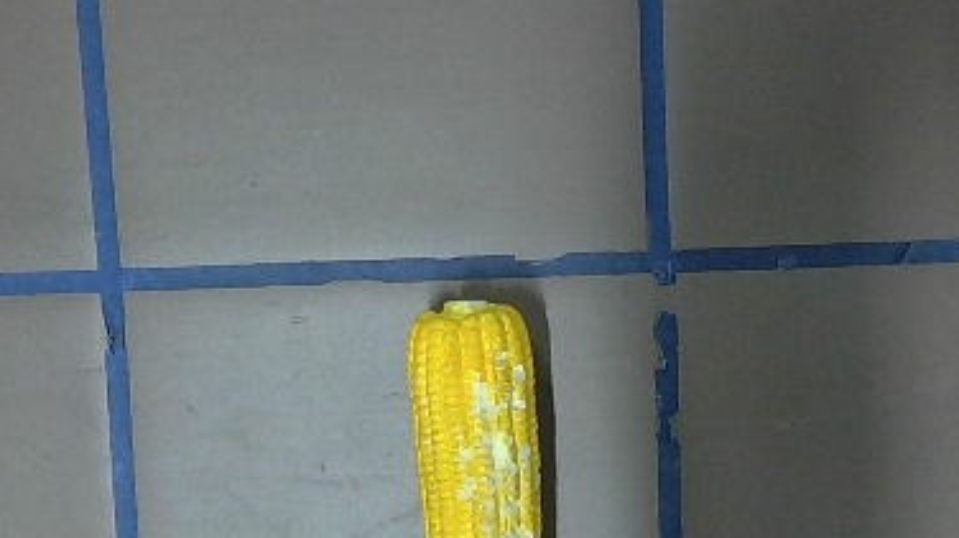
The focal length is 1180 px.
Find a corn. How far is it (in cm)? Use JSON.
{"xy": [468, 348], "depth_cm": 47.4}
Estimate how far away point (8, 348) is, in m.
0.52
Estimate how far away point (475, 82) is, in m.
0.50
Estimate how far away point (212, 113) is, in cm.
51.0
